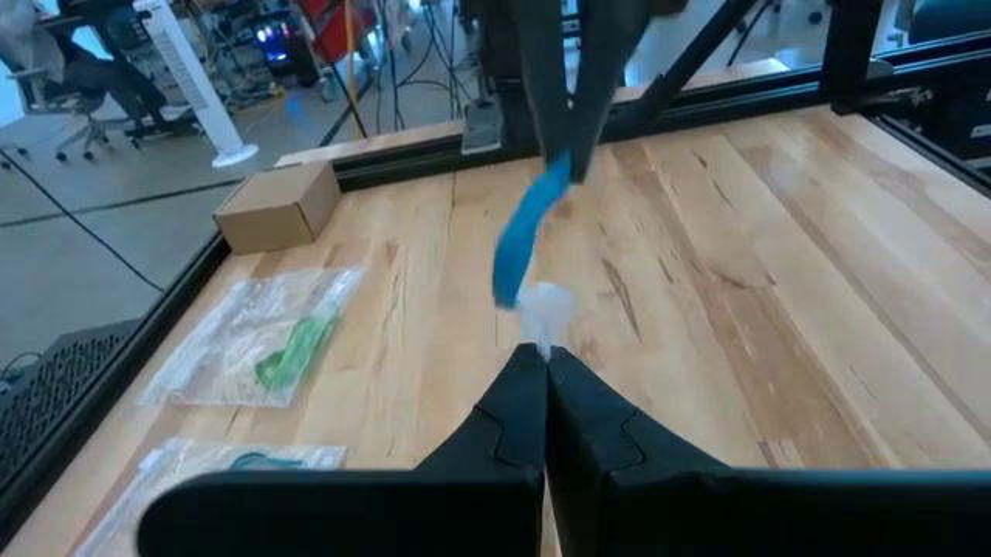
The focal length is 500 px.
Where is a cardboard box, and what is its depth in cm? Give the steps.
Location: (277, 205)
Edge pixels: (214, 221), (341, 196)
Size in the image = sqrt((341 - 214)^2 + (221 - 196)^2) = 129 px
Real size: about 14.6 cm
Depth = focal length * real size / size in the image = 500 * 14.6 / 129 = 56.6 cm
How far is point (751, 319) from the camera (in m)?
0.346
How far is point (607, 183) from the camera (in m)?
0.532
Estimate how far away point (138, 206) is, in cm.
289.3
